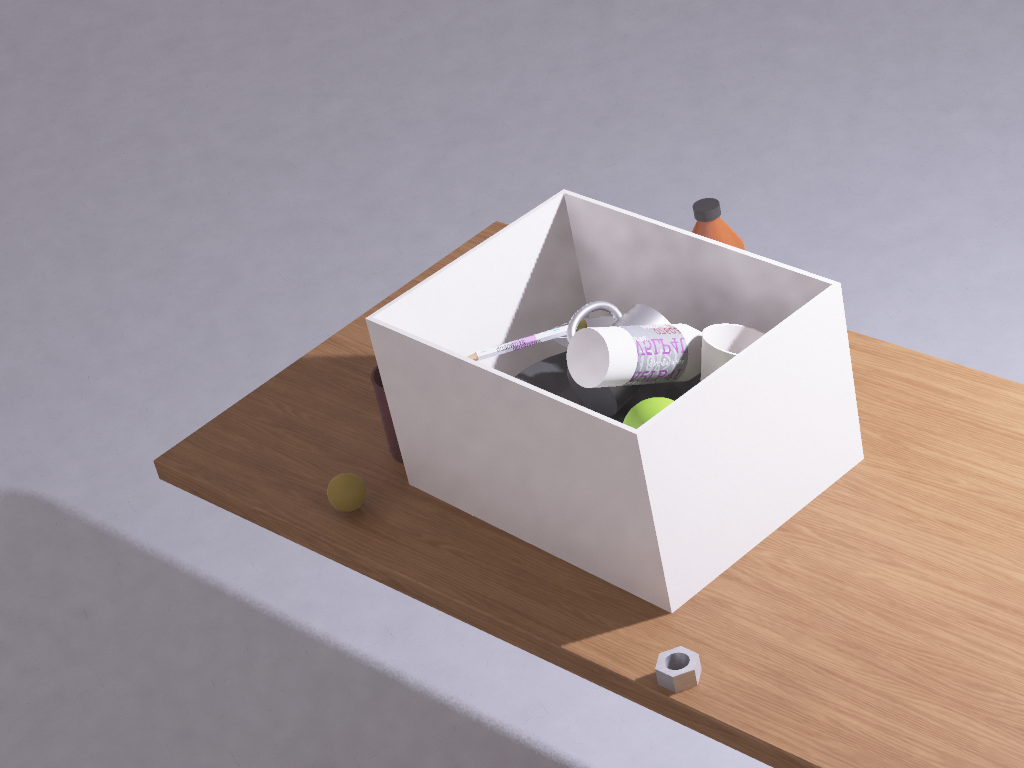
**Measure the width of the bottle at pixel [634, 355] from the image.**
0.2 feet

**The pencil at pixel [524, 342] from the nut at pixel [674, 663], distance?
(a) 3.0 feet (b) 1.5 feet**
(b) 1.5 feet

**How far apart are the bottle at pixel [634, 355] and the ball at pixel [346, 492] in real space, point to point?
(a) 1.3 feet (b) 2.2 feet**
(a) 1.3 feet

